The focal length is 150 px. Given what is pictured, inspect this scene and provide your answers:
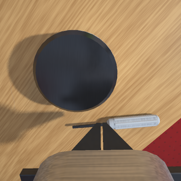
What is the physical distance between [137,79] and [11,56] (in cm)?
15.3

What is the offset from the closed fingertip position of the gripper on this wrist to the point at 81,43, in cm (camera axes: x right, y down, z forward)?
(-2.0, -8.0, -2.3)

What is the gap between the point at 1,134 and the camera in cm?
21.8

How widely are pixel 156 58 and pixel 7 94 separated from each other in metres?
0.19

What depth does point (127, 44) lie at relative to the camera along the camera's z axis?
171mm

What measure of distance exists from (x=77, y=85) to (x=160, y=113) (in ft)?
0.41

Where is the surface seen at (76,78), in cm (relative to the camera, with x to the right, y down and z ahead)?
(-1.3, -1.2, 15.0)

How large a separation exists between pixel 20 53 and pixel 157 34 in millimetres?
159

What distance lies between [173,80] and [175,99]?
0.03 m

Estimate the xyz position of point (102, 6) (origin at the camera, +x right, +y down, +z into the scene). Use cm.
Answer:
(1.3, -8.9, 15.8)

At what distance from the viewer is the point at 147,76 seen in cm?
18.4

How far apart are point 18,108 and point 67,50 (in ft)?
0.37

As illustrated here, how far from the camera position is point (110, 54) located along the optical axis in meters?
0.14

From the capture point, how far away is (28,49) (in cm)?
17.6

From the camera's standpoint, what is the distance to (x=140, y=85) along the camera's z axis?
7.40 inches

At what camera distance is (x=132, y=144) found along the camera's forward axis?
0.22 m

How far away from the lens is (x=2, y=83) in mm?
191

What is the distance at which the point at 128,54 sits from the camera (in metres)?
0.17

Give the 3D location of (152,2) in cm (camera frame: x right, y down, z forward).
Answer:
(6.5, -9.3, 15.5)
